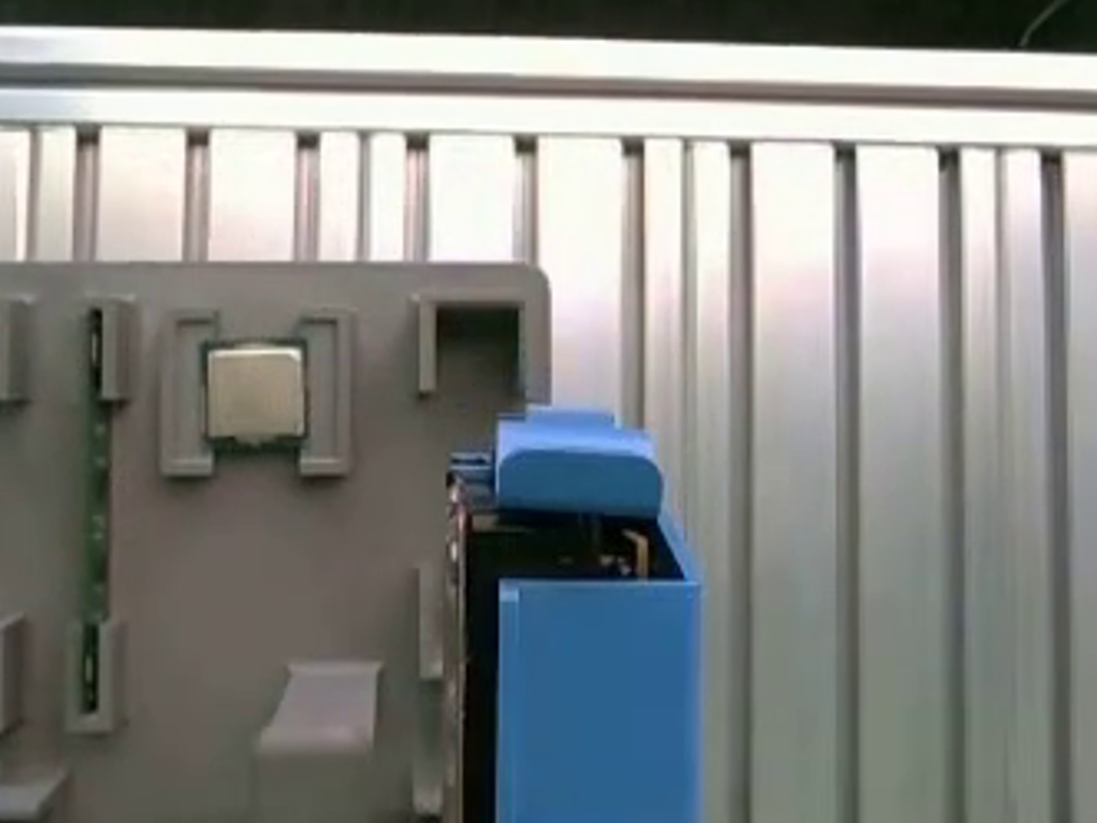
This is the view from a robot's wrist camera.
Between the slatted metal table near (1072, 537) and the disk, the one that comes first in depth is the disk.
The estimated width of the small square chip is 3 cm.
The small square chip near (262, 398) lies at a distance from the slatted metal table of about 30 cm.
